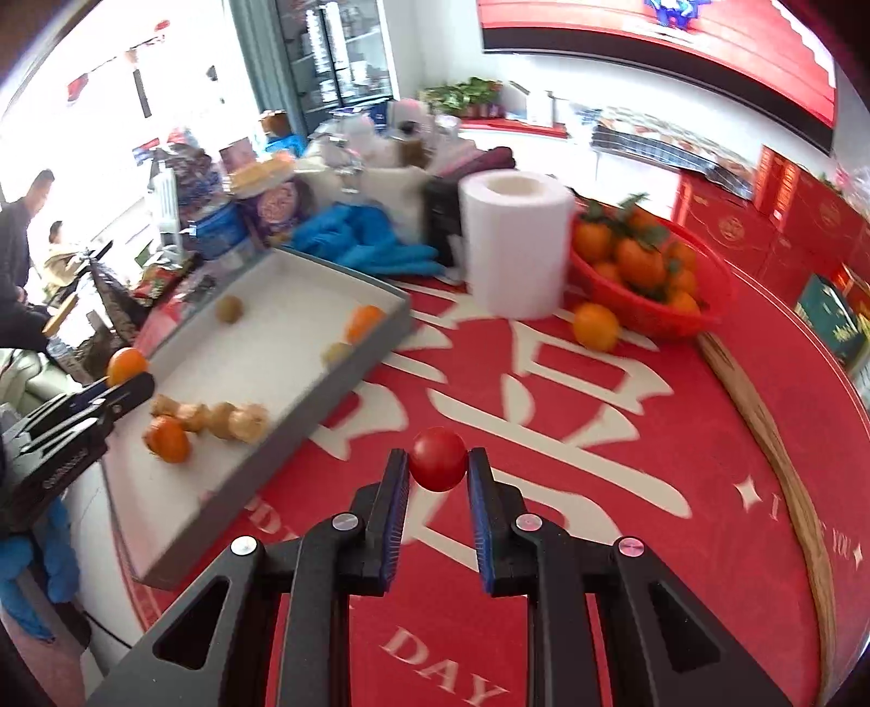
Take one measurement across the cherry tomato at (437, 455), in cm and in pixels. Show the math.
Real size ≈ 2.3 cm
Opposite edges: (437, 427), (437, 492)
Apparent size = 492 - 427 = 65 px
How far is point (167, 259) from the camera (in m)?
0.356
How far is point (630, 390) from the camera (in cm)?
20.7
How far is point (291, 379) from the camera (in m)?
0.246
